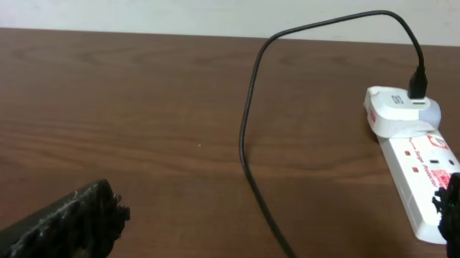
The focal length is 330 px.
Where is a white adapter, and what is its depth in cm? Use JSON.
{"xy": [404, 118], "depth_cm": 32.6}
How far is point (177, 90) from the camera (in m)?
0.45
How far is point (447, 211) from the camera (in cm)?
9.0
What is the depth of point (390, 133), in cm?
33.3
